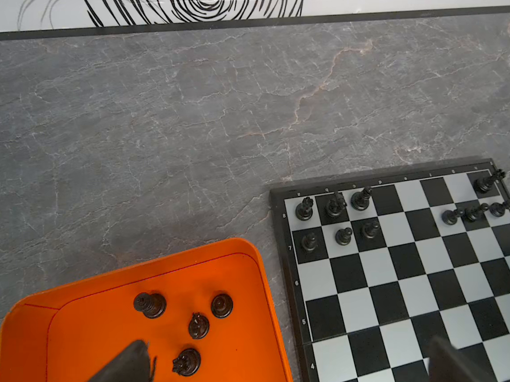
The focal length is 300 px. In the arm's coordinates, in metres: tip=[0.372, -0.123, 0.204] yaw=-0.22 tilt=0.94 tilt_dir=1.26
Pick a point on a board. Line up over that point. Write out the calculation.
Board: pixel (458, 283)
Spot straight below the gripper: (260, 350)
Gap right in the image ~ 0.195 m
Gap up in the image ~ 0.055 m
Image right, in the arm's axes = (cos(yaw), sin(yaw)) = (cos(-0.22), sin(-0.22)) = (0.976, -0.218)
Image up, in the arm's axes = (-sin(yaw), cos(yaw)) = (0.218, 0.976)
Move = gap right * image right + gap up * image up = 0.195 * (0.976, -0.218) + 0.055 * (0.218, 0.976) = (0.202, 0.011) m
Target = tip + move = (0.372, -0.123) + (0.202, 0.011) = (0.574, -0.112) m
Length of the move = sqrt(0.202**2 + 0.011**2) = 0.202 m
Lined up to begin with (within 0.02 m)? 0.202 >= 0.02, so no
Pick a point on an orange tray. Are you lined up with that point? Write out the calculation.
Orange tray: pixel (72, 325)
Spot straight below the gripper: (260, 350)
Gap right in the image ~ -0.162 m
Gap up in the image ~ 0.018 m
Image right, in the arm's axes = (cos(yaw), sin(yaw)) = (cos(-0.22), sin(-0.22)) = (0.976, -0.218)
Image up, in the arm's axes = (-sin(yaw), cos(yaw)) = (0.218, 0.976)
Move = gap right * image right + gap up * image up = -0.162 * (0.976, -0.218) + 0.018 * (0.218, 0.976) = (-0.154, 0.053) m
Target = tip + move = (0.372, -0.123) + (-0.154, 0.053) = (0.218, -0.070) m
Length of the move = sqrt((-0.154)**2 + 0.053**2) = 0.163 m
Lined up (within 0.02 m)? 0.163 >= 0.02, so no
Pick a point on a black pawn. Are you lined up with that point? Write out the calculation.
Black pawn: pixel (304, 208)
Spot straight below the gripper: (260, 350)
Gap right in the image ~ 0.035 m
Gap up in the image ~ 0.113 m
Image right, in the arm's axes = (cos(yaw), sin(yaw)) = (cos(-0.22), sin(-0.22)) = (0.976, -0.218)
Image up, in the arm's axes = (-sin(yaw), cos(yaw)) = (0.218, 0.976)
Move = gap right * image right + gap up * image up = 0.035 * (0.976, -0.218) + 0.113 * (0.218, 0.976) = (0.059, 0.103) m
Target = tip + move = (0.372, -0.123) + (0.059, 0.103) = (0.431, -0.020) m
Length of the move = sqrt(0.059**2 + 0.103**2) = 0.119 m
Lined up (within 0.02 m)? 0.119 >= 0.02, so no
